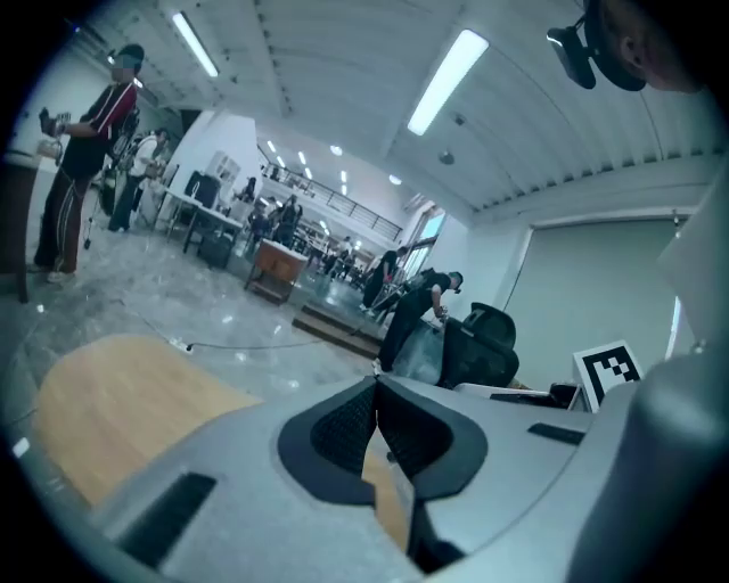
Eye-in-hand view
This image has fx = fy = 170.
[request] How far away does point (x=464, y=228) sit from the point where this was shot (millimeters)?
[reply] around 2932 millimeters
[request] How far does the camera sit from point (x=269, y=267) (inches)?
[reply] around 81.6 inches
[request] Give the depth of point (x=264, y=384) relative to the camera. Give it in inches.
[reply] around 38.4 inches
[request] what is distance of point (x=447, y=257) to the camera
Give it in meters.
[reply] around 3.121 meters
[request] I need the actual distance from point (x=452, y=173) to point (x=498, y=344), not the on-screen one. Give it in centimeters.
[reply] around 252.6 centimeters
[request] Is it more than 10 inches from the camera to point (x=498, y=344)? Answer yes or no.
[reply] yes
